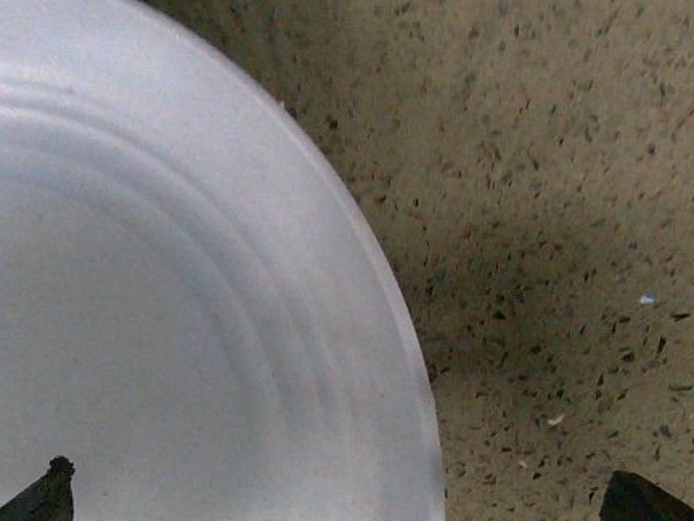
Question: Give the two-axis move, ignoring depth, that centers the gripper on the light blue plate @ (8, 277). Answer in metres. Reply in plain English.
Answer: The end effector points straight at the light blue plate @ (8, 277) after shifting 0.070 metres to the left and 0.011 metres up.

Question: Compute the distance along the gripper's forward axis from the finger tips to the light blue plate @ (8, 277). Answer in metres. Reply in plain English.
Answer: For the fingertips to be even with the light blue plate @ (8, 277), the arm must advance 0.058 metres.

